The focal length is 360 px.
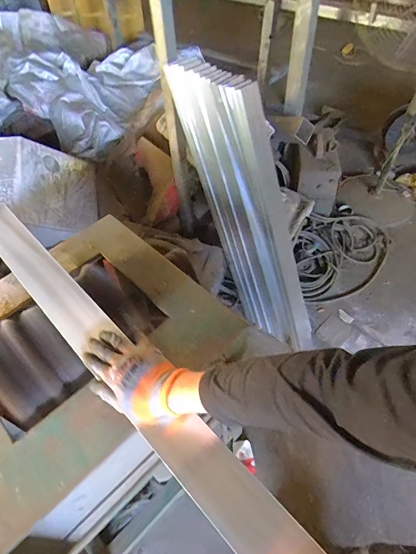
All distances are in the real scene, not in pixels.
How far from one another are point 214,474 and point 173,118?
116.8 centimetres

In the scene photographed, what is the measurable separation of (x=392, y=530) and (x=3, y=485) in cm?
115.3

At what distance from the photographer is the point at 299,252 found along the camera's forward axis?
183.8 cm

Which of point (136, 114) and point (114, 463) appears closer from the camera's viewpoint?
point (114, 463)

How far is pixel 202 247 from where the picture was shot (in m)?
1.530

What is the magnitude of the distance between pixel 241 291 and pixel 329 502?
0.833m

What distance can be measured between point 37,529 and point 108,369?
421 mm

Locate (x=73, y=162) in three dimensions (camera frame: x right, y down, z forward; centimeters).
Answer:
(-65.2, -55.5, 173.8)

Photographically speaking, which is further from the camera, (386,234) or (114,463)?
(386,234)

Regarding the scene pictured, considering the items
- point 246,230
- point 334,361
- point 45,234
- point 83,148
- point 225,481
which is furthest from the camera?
point 83,148

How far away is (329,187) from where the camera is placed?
6.296ft

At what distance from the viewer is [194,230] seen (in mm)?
1723

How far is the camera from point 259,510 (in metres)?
0.475

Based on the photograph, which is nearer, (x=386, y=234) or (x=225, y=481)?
(x=225, y=481)

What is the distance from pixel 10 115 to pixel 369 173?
2.130 m

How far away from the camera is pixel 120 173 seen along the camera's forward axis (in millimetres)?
1771

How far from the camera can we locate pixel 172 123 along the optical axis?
4.338 feet

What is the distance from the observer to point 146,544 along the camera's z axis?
3.736 feet

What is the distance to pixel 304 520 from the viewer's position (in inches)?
47.87

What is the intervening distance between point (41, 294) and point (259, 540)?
1.815 feet

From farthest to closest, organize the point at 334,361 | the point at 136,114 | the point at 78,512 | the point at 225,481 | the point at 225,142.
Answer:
1. the point at 136,114
2. the point at 225,142
3. the point at 78,512
4. the point at 225,481
5. the point at 334,361

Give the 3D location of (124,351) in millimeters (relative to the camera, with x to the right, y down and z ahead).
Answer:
(-139, 124, 595)

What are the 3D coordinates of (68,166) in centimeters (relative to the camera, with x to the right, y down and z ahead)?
(-66.4, -52.3, 170.7)
